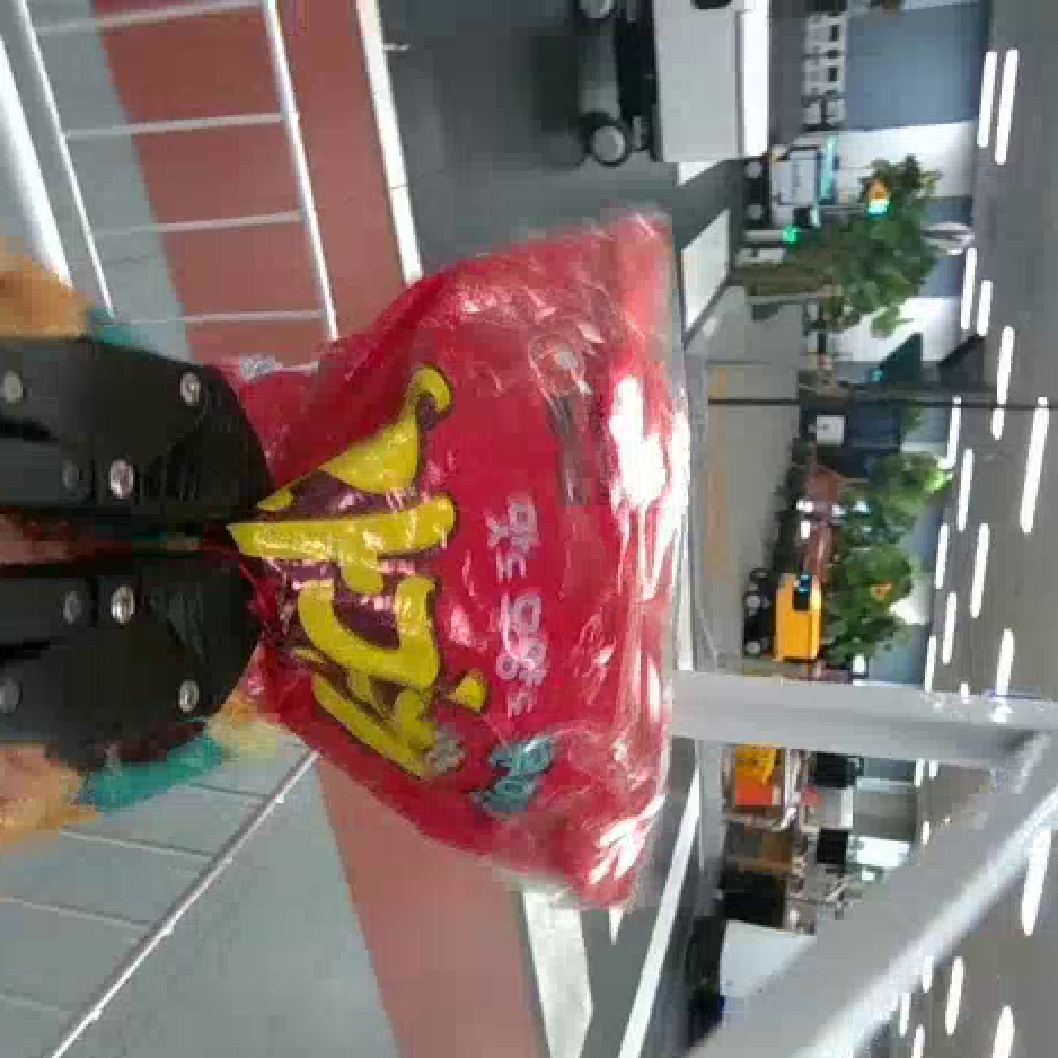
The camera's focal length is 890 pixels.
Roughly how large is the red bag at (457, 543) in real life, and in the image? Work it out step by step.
True span ≈ 13.1 cm
Opposite edges: (445, 841), (470, 261)
Apparent span = √((470 − 445)² + (841 − 261)²) = 581 px
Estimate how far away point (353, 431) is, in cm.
18.4
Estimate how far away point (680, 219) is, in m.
5.23
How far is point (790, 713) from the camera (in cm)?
26.6
